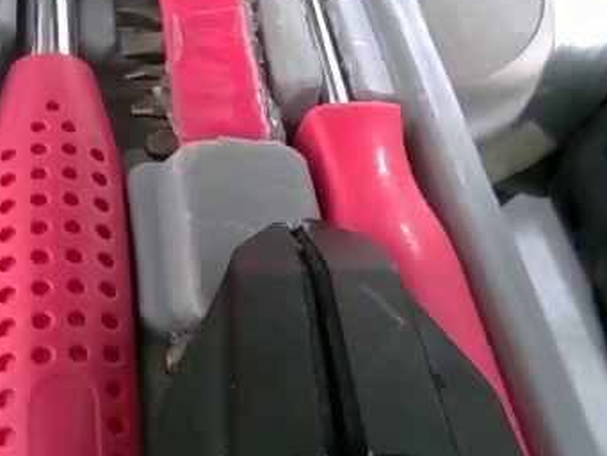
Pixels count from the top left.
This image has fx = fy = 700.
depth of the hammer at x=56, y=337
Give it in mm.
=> It's 92 mm away.
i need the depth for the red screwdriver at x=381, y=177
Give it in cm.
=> I'd say 11.6 cm.
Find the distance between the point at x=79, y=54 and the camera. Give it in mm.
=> Maybe 123 mm.
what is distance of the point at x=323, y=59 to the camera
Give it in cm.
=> Looks like 13.6 cm.
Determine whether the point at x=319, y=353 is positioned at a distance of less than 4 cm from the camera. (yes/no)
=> no
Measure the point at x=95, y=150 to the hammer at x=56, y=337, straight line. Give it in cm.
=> Best guess: 3.1 cm.
